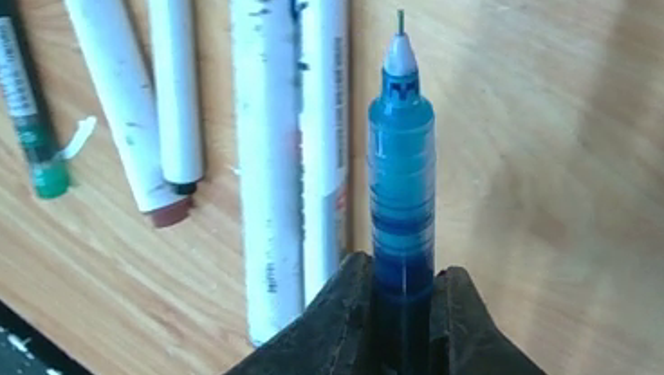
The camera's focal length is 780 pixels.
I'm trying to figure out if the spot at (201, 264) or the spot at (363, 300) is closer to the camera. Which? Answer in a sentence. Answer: That's the spot at (363, 300).
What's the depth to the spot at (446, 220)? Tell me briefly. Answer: Close to 6.7 inches.
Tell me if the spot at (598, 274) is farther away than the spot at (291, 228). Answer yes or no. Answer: no
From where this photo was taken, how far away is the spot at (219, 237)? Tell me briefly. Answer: Close to 8.9 inches.
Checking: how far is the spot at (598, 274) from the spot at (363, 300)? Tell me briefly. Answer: Just about 2.4 inches.
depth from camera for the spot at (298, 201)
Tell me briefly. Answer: Close to 7.3 inches.
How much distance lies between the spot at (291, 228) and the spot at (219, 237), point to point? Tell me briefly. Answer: Around 1.7 inches.
